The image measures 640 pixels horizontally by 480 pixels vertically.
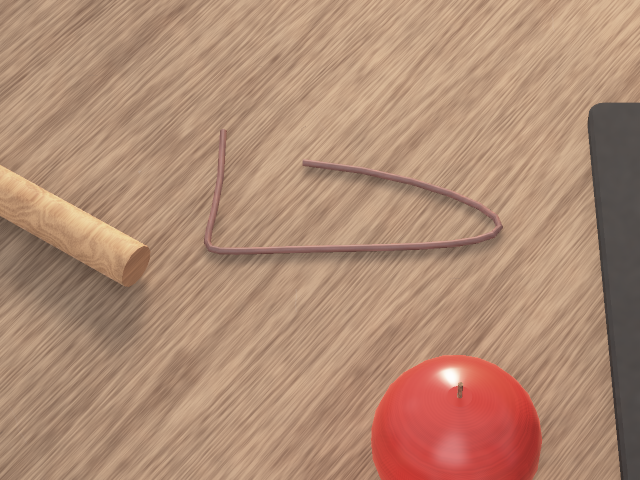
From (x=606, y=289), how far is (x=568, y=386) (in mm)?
61

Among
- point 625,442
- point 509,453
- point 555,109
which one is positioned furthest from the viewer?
point 555,109

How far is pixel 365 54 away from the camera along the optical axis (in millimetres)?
1119

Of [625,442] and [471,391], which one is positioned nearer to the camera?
[471,391]

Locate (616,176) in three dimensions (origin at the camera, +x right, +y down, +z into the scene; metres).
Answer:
(0.167, -0.036, 1.040)

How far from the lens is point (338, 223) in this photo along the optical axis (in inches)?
40.84

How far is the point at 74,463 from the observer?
0.942 meters

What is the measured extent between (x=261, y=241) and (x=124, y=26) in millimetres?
191

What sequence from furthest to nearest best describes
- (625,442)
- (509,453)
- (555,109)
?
(555,109)
(625,442)
(509,453)

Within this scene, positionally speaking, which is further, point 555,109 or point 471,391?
point 555,109

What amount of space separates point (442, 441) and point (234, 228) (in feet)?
0.740

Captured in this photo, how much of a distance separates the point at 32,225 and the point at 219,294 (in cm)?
11.0

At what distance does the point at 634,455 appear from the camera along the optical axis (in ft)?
3.038

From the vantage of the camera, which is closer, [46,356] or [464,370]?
[464,370]

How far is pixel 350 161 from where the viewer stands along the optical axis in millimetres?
1066

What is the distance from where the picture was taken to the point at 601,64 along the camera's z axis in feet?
3.644

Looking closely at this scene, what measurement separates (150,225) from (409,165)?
152 millimetres

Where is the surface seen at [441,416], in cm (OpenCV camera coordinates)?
(5.7, 8.3, 86.7)

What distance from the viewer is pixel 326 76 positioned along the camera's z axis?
3.635 ft

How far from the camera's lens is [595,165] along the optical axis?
3.434 ft

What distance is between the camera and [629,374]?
95.6 centimetres

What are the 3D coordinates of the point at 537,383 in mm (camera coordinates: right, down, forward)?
(114, 75, 968)

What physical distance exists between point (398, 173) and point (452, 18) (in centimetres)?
13.0
